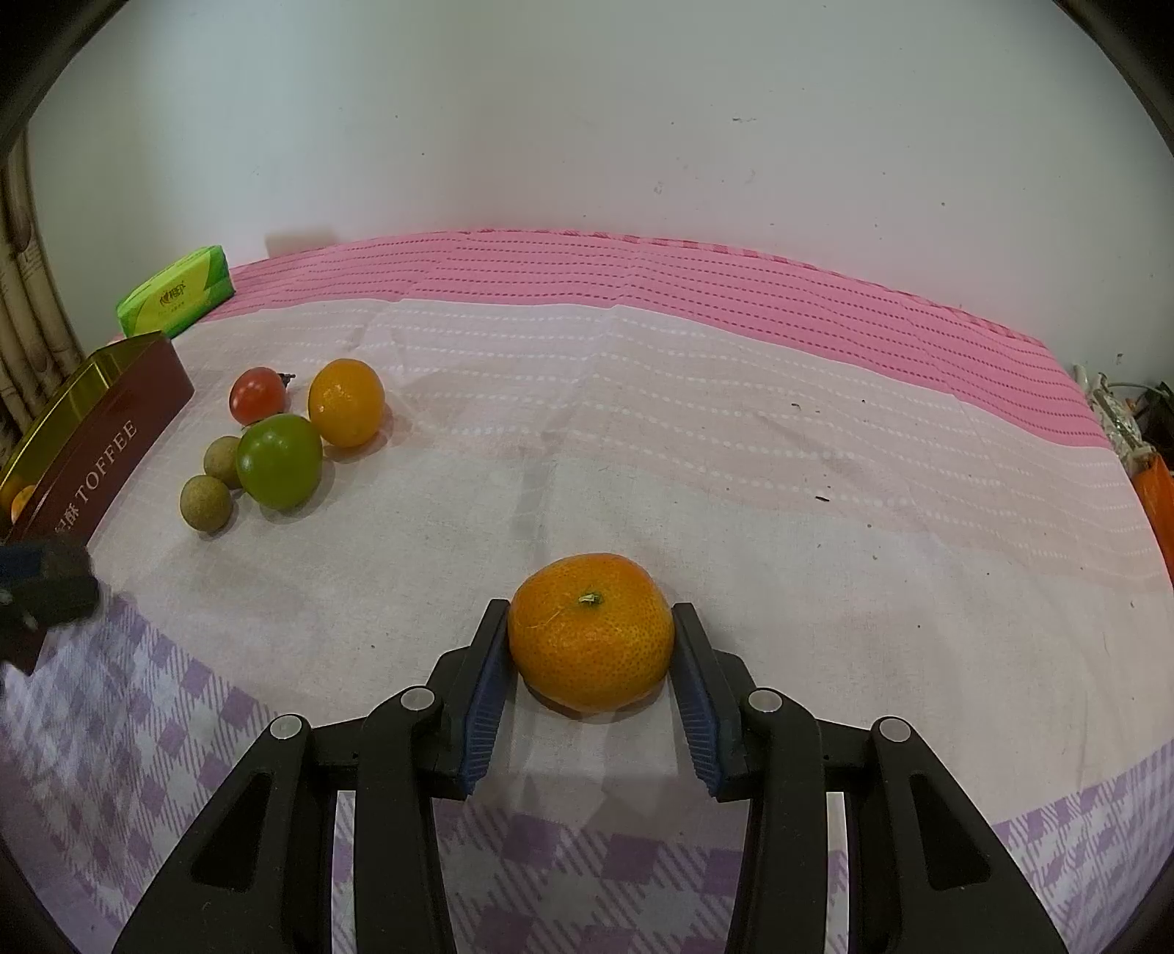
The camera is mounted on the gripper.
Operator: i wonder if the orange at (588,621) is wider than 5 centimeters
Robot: no
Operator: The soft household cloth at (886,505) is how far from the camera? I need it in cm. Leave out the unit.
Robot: 15.8
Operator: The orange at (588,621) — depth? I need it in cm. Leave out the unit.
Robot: 9.7
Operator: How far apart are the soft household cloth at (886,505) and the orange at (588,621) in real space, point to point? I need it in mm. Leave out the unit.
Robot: 140
